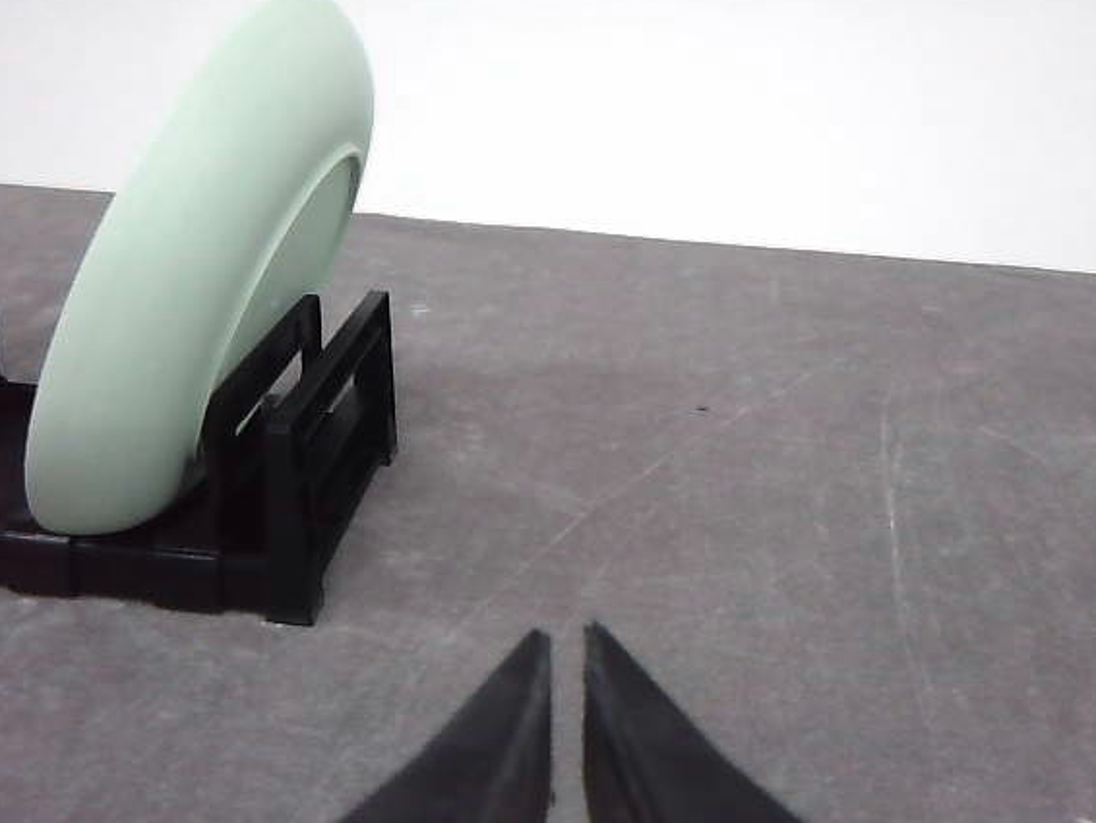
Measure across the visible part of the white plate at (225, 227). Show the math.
True size: about 17.7 cm
Opposite edges: (35, 517), (355, 33)
Apparent size = sqrt((355 - 35)^2 + (517 - 33)^2) = 580 px
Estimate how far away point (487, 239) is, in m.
0.68
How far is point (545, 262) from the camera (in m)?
0.65
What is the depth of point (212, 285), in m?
0.23
